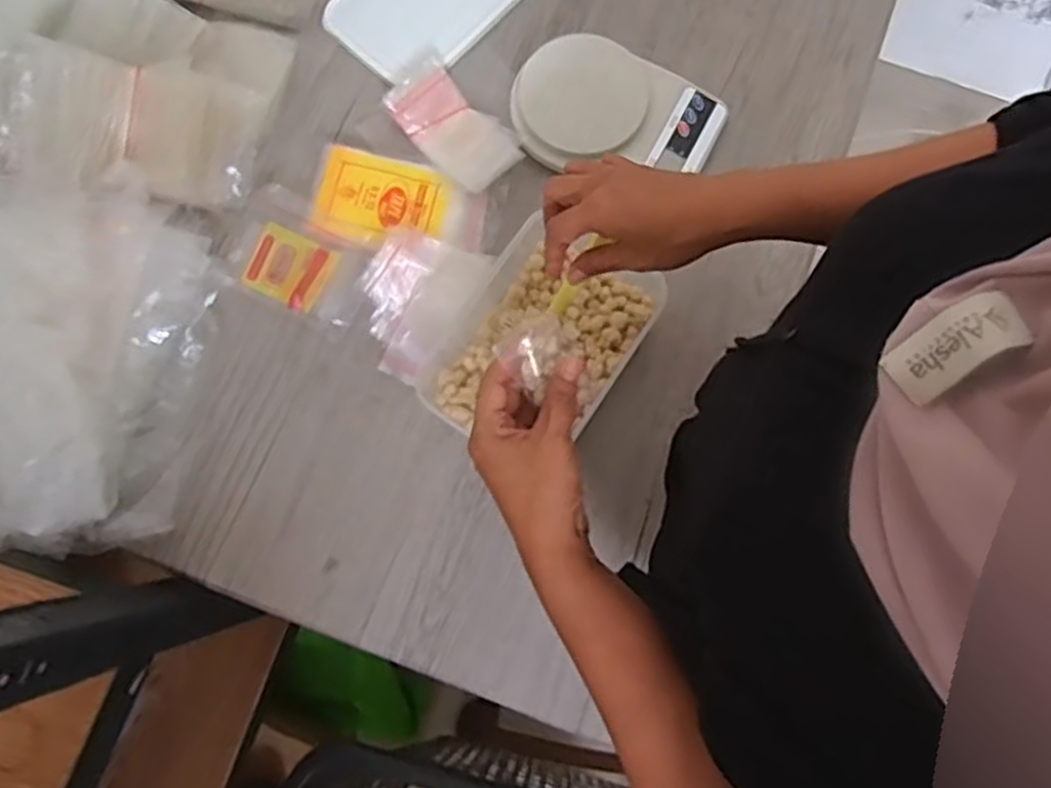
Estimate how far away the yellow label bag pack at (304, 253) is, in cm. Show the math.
Opposite edges: (231, 240), (365, 302)
Real size ≈ 12.5 cm
Size in the image = √((365 - 231)² + (302 - 240)²) = 148 px
Focal length ≈ 780 px
Depth = focal length × real size / size in the image = 780 × 12.5 / 148 = 65.9 cm
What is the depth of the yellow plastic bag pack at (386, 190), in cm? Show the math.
Opposite edges: (315, 185), (482, 227)
Real size ≈ 14.9 cm
Size in the image = √((482 - 315)² + (227 - 185)²) = 172 px
Depth = focal length × real size / size in the image = 780 × 14.9 / 172 = 67.6 cm
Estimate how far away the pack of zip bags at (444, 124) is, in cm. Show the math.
Opposite edges: (401, 70), (504, 173)
Real size ≈ 12.8 cm
Size in the image = √((504 - 401)² + (173 - 70)²) = 146 px
Depth = focal length × real size / size in the image = 780 × 12.8 / 146 = 68.4 cm
